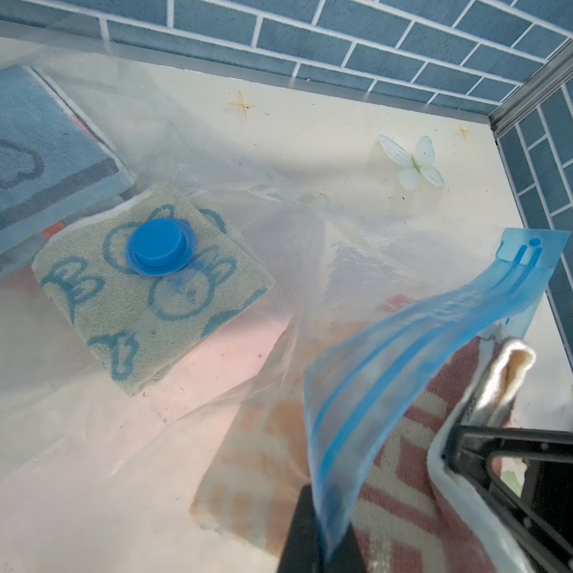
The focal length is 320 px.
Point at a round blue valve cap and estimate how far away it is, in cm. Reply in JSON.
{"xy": [163, 241], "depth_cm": 26.1}
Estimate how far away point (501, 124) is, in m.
0.603
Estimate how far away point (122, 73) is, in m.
0.314
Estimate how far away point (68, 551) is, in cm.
22.3
